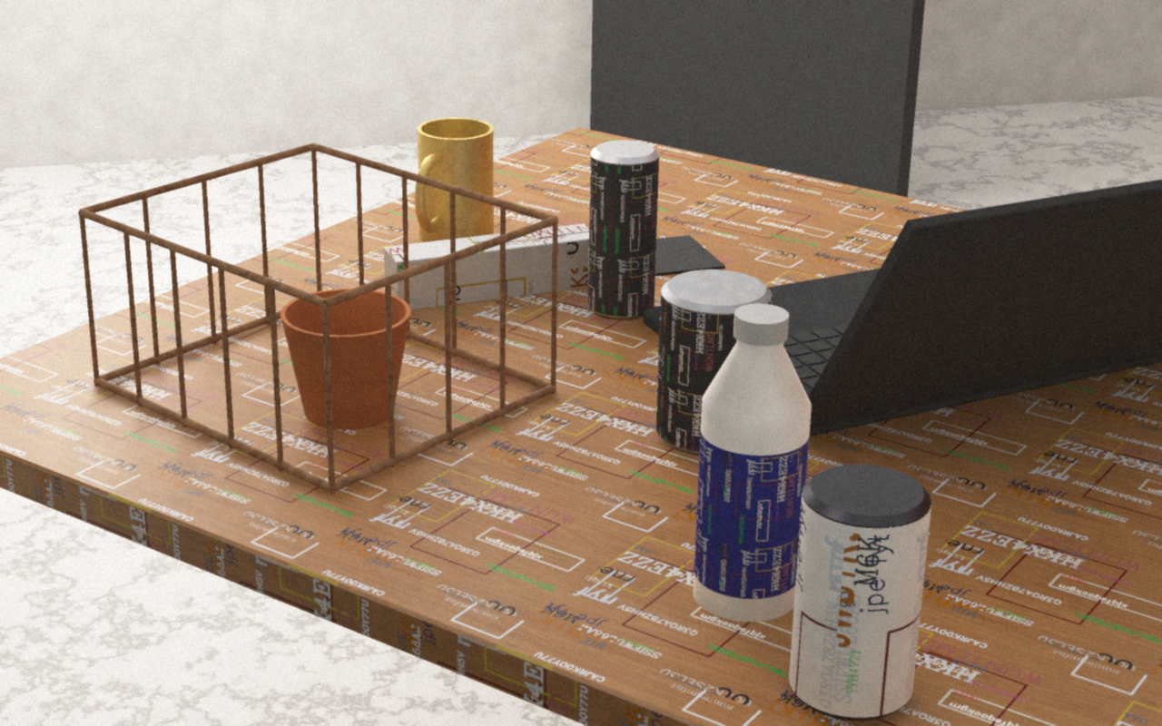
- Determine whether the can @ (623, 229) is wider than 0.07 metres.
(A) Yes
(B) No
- B
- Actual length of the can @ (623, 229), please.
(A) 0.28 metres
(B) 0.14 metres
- B
